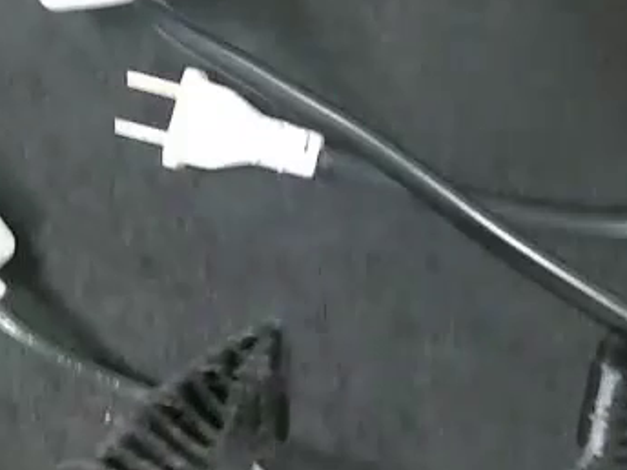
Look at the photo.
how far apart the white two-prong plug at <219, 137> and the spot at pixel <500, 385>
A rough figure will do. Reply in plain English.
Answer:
They're about 10 cm apart.
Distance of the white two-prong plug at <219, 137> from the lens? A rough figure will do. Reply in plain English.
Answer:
It's 21 cm away.
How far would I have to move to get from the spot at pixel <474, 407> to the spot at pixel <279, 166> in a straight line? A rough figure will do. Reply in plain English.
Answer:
About 8 cm apart.
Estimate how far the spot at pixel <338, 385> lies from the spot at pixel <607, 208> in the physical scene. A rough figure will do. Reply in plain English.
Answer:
They're about 9 cm apart.
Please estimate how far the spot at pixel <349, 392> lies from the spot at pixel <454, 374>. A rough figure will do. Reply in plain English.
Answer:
Roughly 3 cm.
